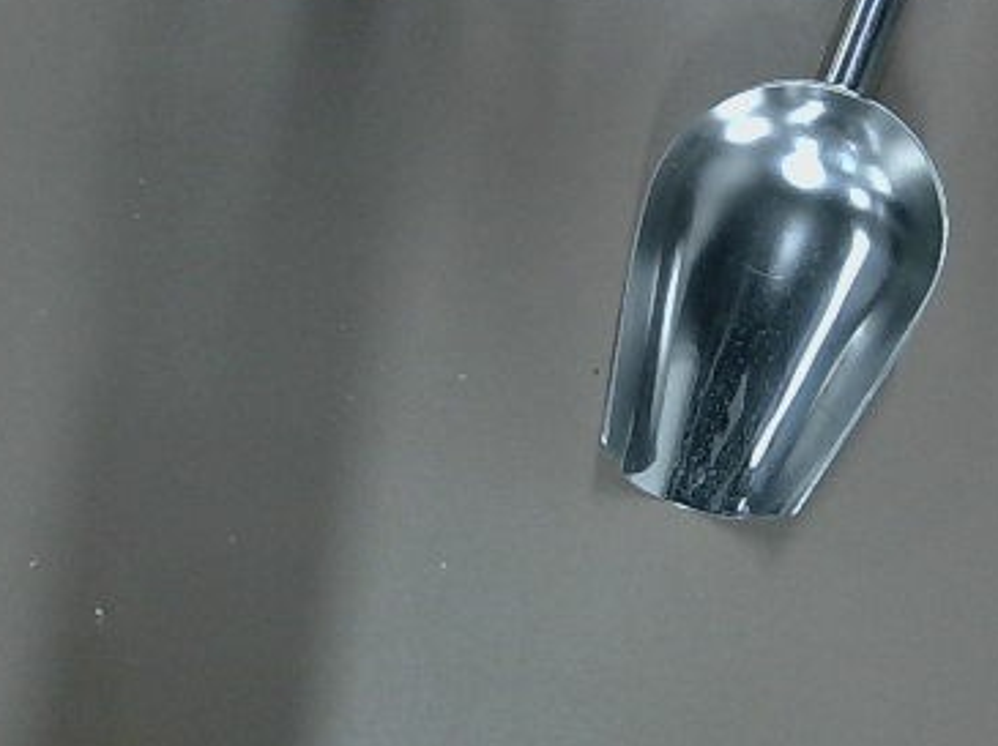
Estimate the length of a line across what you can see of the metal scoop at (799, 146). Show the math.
Actual size ≈ 8.1 cm
Edges: (716, 105), (943, 218)
Size in pixels = √((943 − 716)² + (218 − 105)²) = 254 px
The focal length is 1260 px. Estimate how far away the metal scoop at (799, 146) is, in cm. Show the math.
Depth = focal length × actual size / size in pixels = 1260 × 8.1 / 254 = 40.2 cm
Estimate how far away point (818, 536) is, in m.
0.436
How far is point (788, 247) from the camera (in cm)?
41.2
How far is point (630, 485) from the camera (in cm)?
43.2
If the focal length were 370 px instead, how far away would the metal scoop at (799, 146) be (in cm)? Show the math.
Depth = focal length × actual size / size in pixels = 370 × 8.1 / 254 = 11.8 cm
